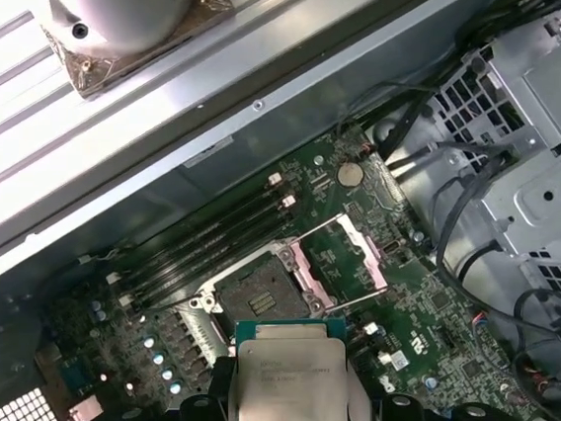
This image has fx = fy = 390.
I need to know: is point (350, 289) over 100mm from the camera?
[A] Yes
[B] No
[A] Yes
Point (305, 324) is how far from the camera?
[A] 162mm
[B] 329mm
[A] 162mm
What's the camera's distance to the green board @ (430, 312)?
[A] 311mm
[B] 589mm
[A] 311mm
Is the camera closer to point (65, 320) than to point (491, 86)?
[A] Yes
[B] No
[B] No
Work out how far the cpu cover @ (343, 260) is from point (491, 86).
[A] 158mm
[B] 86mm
[A] 158mm
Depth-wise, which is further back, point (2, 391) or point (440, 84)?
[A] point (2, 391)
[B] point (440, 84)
[B] point (440, 84)
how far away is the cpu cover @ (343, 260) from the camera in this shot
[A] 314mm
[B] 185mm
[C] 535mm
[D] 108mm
[A] 314mm
